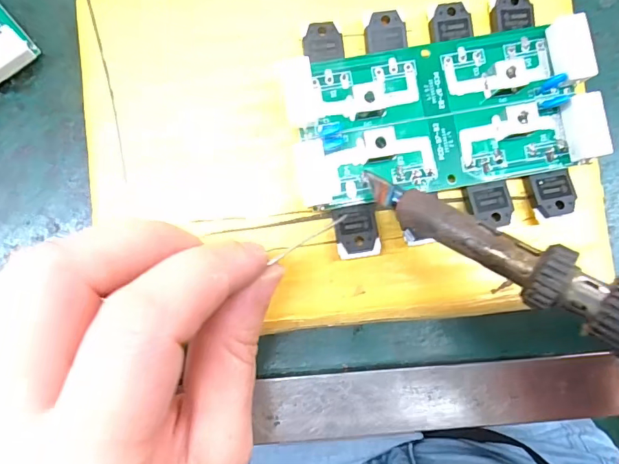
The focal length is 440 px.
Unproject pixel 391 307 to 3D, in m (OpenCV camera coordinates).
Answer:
(0.031, 0.029, 0.167)

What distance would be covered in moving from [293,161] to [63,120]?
0.099 metres

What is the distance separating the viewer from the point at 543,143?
0.163 meters

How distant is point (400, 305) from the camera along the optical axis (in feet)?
0.550

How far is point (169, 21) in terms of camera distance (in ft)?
0.554

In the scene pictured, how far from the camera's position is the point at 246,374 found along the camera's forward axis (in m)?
0.126

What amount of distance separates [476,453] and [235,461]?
0.269m

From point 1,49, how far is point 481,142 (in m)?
0.186

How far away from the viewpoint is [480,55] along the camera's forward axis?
164mm

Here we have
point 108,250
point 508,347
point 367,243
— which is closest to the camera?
point 108,250

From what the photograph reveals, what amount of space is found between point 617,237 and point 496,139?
0.075 metres

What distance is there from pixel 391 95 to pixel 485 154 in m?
0.041

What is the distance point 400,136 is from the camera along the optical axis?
161 mm

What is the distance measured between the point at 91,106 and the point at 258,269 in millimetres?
103

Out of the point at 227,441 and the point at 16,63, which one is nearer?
the point at 227,441

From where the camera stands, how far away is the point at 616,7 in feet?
0.627

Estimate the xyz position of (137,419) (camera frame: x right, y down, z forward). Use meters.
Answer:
(-0.035, 0.039, 0.091)

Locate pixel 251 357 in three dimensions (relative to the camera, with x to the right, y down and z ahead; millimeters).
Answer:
(-17, 36, 128)

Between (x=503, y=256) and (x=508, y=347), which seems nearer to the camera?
(x=503, y=256)

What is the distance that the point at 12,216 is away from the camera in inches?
7.03

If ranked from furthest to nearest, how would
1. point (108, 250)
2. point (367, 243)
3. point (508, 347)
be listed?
1. point (508, 347)
2. point (367, 243)
3. point (108, 250)

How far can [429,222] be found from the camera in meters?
0.136
